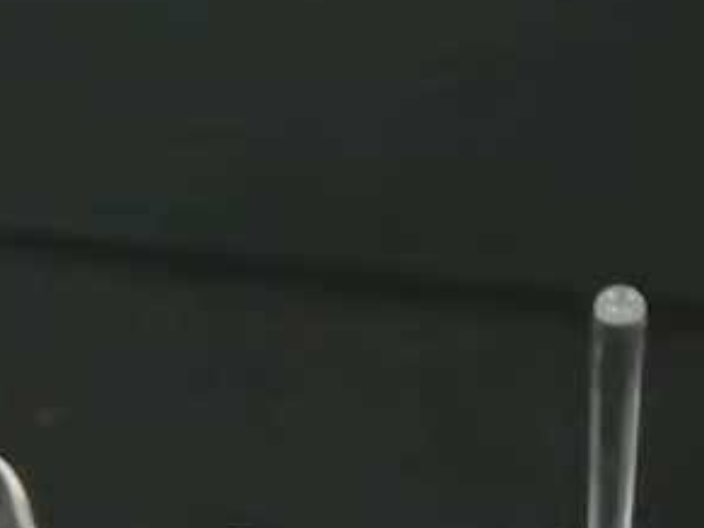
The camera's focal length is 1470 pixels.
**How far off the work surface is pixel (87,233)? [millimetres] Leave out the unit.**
0

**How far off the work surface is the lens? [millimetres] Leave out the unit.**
399

